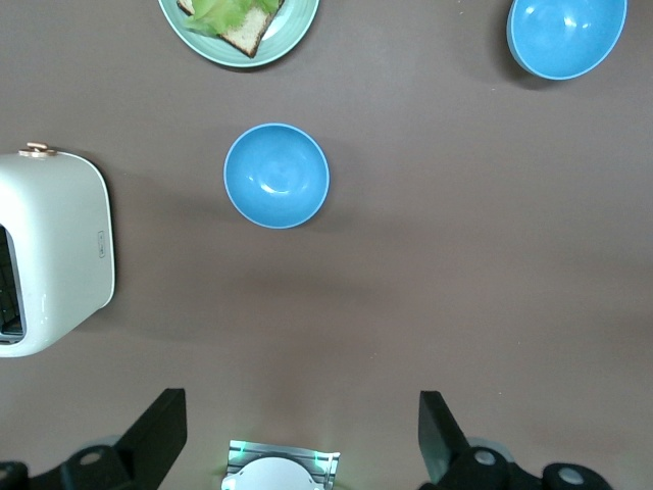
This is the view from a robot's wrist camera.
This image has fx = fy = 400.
### distance from the spot at (189,60) to the spot at (537,150)? (Unit: inches) Number only.
19.2

### From where this photo was taken, how far away is the spot at (41,444)? (Unit: inches) Number only.
27.3

### What distance separates the spot at (189,60) from the camera? (Unit: inches) Number only.
20.2

### Need depth of the spot at (369,86) from the camera. (Unit: inches) Number only.
20.7

### Work out how far the spot at (537,150) is from the camera's viewpoint. (Unit: inches) Number only.
21.8

### Which is the more distant of the spot at (599,433) and the spot at (245,181)?
spot at (599,433)

### Estimate how far from the lens the spot at (198,472) is. (Unit: inches) Number only.
28.2

### Between the spot at (369,86) and the spot at (198,472), how far is it? (Unit: inches) Number only.
28.2

